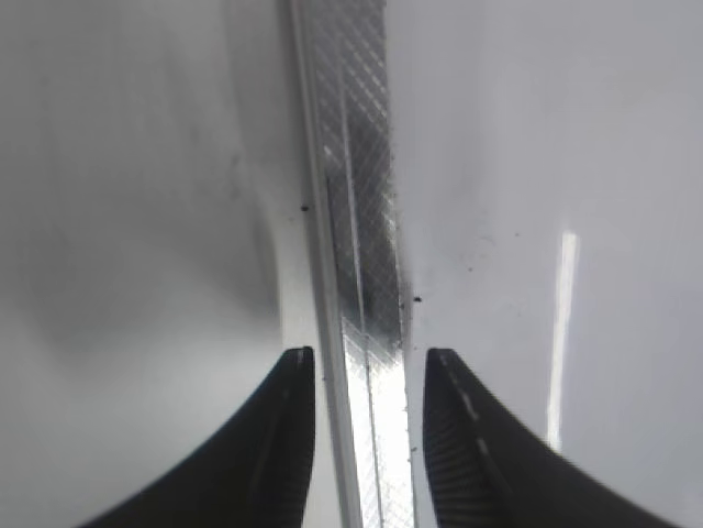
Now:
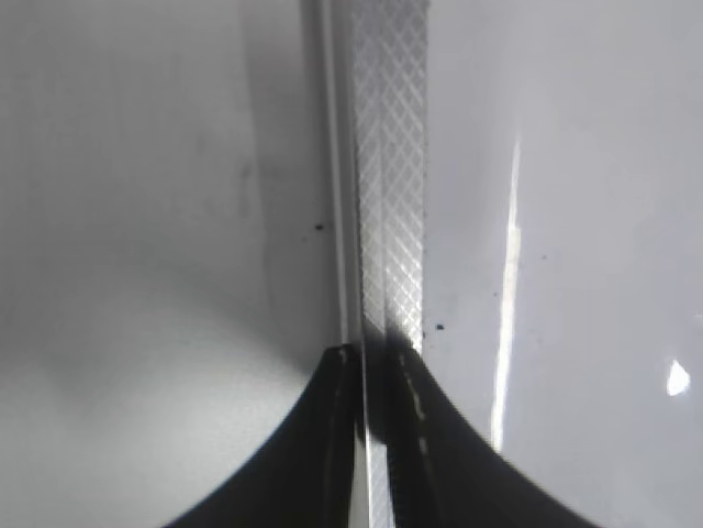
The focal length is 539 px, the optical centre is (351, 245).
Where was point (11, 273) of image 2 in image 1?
[36, 244]
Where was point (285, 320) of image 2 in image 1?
[272, 289]
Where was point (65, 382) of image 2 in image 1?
[82, 341]
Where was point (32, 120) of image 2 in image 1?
[51, 114]
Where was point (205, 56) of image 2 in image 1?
[194, 56]
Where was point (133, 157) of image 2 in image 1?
[135, 144]
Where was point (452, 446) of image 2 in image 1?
on the gripper
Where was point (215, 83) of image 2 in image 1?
[203, 78]
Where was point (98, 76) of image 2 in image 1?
[104, 75]
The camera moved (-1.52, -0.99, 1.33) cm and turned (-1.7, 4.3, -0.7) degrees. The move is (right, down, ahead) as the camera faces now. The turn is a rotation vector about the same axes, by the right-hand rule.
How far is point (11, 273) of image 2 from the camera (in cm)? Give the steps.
In image 1: (36, 244)
Lens distortion: small
Corrected for the turn = (36, 244) rotated by (1.7, -4.3, 0.7) degrees = (-21, 223)
Shift in y = 223 - 273 = -50 px
Pixels from centre = 223 - 245 = -22 px
Depth = (focal length * move down - pixels from centre * move ahead) / shift = (539 * (-0.99) - (-22) * 1.33) / (-50) = (-533.61 - (-29.26)) / (-50) = -504.35 / (-50) = 10.1 cm
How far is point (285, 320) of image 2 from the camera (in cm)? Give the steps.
In image 1: (272, 289)
Lens distortion: small
Corrected for the turn = (272, 289) rotated by (1.7, -4.3, 0.7) degrees = (230, 272)
Shift in x = 230 - 285 = -55 px
Pixels from centre = 230 - 351 = -121 px
Depth = (focal length * move right - pixels from centre * move ahead) / shift = (539 * (-1.52) - (-121) * 1.33) / (-55) = (-819.28 - (-160.93)) / (-55) = -658.35 / (-55) = 12.0 cm
